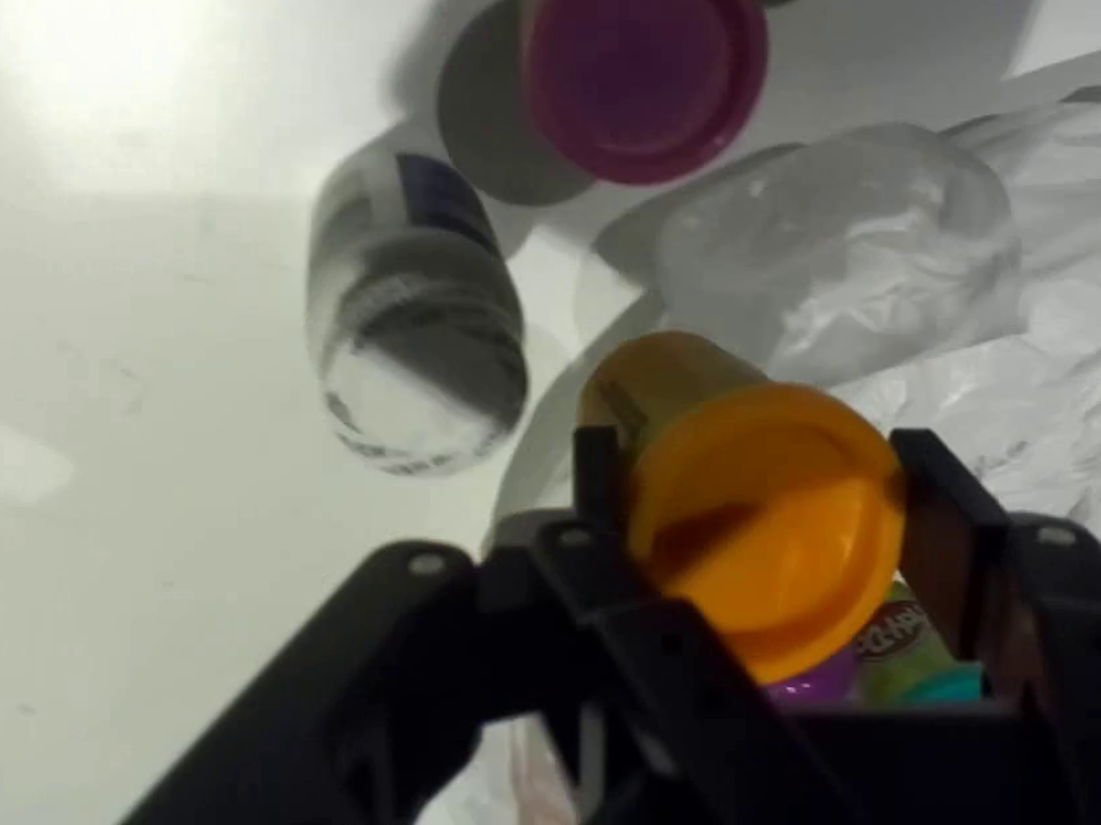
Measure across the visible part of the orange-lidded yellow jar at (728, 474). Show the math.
Real size ≈ 6.6 cm
Edges: (604, 360), (874, 608)
Size in the image = √((874 − 604)² + (608 − 360)²) = 367 px
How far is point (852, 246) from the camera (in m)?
0.25
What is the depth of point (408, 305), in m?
0.19
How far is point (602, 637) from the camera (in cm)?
9.7
